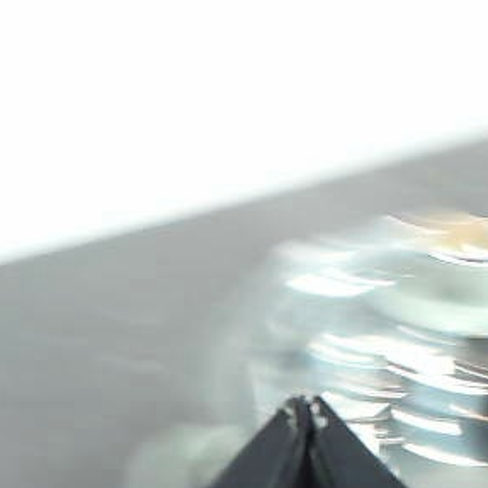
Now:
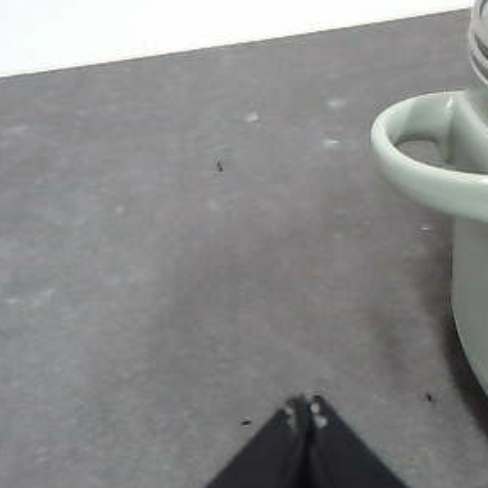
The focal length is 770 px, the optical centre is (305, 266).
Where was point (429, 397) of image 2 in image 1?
out of view
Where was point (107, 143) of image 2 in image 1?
out of view
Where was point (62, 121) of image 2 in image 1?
out of view
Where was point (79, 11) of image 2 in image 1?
out of view
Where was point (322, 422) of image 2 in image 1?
on the gripper
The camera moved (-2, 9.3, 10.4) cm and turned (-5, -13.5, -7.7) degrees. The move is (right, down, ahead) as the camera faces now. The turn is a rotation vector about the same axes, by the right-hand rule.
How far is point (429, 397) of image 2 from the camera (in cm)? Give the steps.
Match in image 1: out of view, so can't triangulate
Depth ≈ 30.6 cm
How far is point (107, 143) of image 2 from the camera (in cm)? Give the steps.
Match in image 1: out of view, so can't triangulate
Depth ≈ 56.7 cm
